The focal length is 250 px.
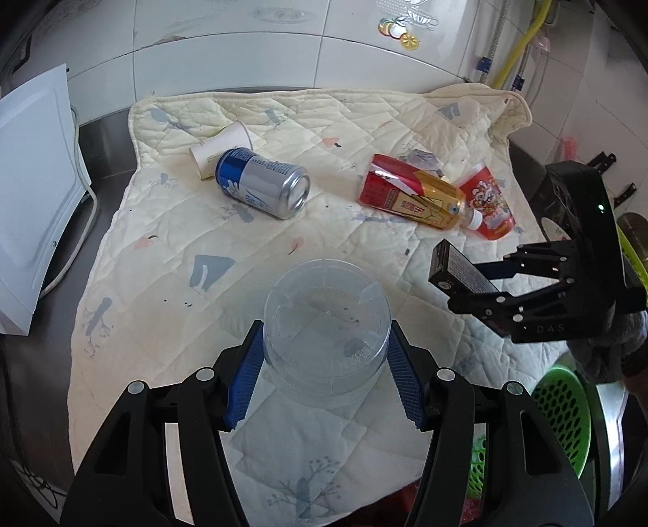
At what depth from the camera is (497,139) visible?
416 mm

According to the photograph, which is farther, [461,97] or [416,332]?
[461,97]

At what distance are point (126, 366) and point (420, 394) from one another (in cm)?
22.1

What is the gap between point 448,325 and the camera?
0.23 m

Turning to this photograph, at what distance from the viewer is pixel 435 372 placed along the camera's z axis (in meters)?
0.07

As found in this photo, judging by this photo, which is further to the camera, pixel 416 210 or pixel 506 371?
pixel 416 210

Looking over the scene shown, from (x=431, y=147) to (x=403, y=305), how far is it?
33.5cm

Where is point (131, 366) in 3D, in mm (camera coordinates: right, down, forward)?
(-166, 89, 150)

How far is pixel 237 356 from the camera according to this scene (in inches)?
3.32

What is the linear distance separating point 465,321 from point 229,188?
313mm

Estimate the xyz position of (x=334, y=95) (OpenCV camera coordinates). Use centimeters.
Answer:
(1.5, -29.0, 36.6)

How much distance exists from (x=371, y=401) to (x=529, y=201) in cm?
74.2

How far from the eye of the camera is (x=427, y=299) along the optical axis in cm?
25.1

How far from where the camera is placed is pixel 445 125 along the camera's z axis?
1.280 ft

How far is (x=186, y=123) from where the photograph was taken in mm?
313

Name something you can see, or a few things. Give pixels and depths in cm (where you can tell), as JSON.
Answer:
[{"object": "paper cup", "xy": [221, 148], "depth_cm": 29.3}, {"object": "quilt", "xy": [162, 251], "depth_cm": 22.9}, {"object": "clear round plastic container", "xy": [326, 316]}, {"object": "white appliance", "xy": [33, 195]}, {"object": "box", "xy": [458, 270], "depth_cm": 18.6}, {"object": "red pouch", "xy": [488, 203], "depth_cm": 30.4}]

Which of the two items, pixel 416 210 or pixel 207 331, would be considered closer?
pixel 207 331

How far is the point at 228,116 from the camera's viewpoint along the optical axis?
332 mm
